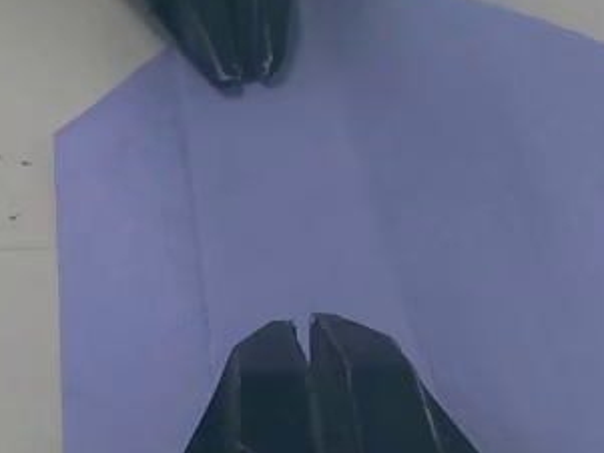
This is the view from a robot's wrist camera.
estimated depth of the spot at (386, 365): 8 centimeters.
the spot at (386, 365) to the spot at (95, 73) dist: 8 centimeters.
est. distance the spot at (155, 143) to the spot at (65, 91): 2 centimeters.
